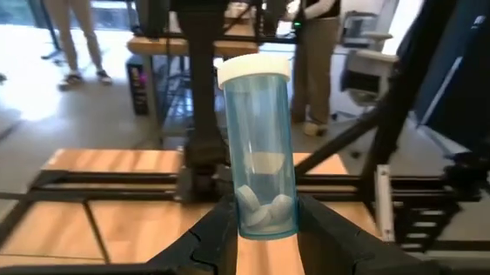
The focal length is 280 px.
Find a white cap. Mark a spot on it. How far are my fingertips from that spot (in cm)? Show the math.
Where the fingertips would meet: pixel (264, 208), depth ~ 11.0 cm
White cap: pixel (256, 63), depth ~ 9.1 cm
Ahead = object depth - fingertip depth = 9.1 - 11.0 = -1.9 cm
Right of the fingertips ~ -0.4 cm
Down from the fingertips ~ -5.0 cm
Total distance = sqrt(ahead**2 + right**2 + down**2) = sqrt((-1.9)**2 + (-0.4)**2 + (-5.0)**2) = 5.4 cm
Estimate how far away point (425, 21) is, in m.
0.419
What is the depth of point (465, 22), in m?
2.076
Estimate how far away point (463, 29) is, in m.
2.095
